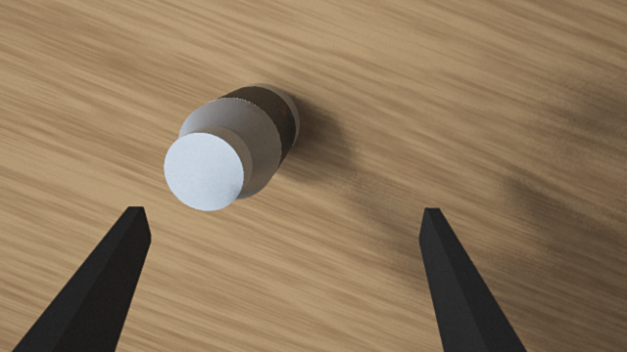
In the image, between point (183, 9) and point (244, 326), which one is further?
point (244, 326)

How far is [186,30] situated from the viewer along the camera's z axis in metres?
0.243

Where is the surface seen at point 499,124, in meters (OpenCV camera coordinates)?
(0.098, -0.027, 0.239)

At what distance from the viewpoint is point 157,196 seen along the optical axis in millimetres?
276

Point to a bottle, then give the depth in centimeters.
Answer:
(231, 147), 16.1 centimeters

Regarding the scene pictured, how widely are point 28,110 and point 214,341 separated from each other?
185mm

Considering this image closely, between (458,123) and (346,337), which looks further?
(346,337)

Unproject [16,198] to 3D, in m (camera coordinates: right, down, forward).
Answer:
(-0.189, 0.014, 0.288)

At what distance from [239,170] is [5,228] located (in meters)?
0.222

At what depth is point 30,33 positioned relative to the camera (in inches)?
9.97

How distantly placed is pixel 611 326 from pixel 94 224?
1.053ft

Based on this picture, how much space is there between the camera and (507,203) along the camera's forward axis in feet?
0.825

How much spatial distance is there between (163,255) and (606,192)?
0.856 ft

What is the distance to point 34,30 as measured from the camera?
253 mm

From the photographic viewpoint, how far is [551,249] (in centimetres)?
25.7

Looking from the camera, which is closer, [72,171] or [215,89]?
[215,89]

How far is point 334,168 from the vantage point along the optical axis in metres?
0.257

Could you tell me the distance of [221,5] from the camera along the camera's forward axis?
0.237 m
